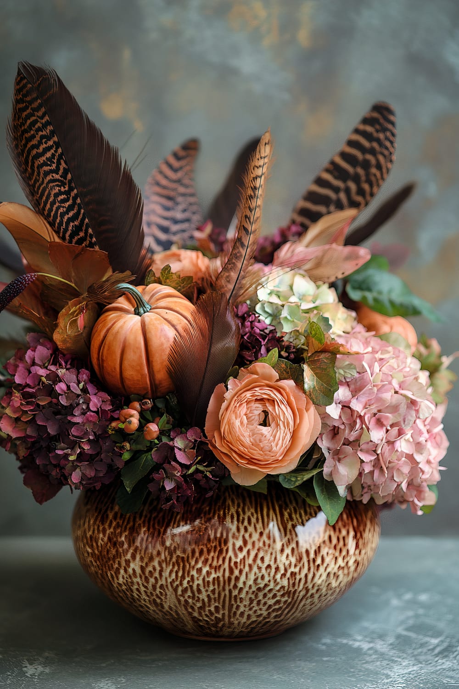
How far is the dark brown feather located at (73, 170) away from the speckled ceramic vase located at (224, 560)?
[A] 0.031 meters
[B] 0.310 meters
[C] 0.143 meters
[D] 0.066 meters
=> B
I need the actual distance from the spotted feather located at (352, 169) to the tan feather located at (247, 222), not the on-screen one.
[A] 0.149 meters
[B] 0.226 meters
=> B
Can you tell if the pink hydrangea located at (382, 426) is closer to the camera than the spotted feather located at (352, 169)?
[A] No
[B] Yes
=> B
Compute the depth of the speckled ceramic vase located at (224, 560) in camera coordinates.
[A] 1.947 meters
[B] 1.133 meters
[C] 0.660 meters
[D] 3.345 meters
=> C
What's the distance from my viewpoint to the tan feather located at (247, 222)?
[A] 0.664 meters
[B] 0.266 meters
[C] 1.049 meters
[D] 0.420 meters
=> A
